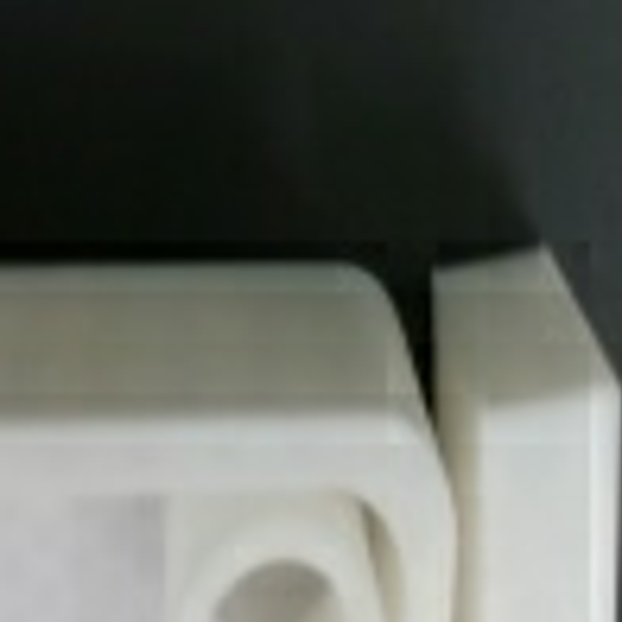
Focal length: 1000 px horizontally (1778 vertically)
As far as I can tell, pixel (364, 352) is 15.1 cm from the camera.
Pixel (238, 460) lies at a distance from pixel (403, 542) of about 2.6 cm.
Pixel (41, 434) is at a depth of 13.4 cm.
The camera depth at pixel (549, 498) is 14.9 cm.
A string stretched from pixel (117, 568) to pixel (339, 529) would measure 4.9 cm.
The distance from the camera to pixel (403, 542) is 14.6 cm.
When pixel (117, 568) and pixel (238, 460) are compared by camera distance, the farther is pixel (117, 568).
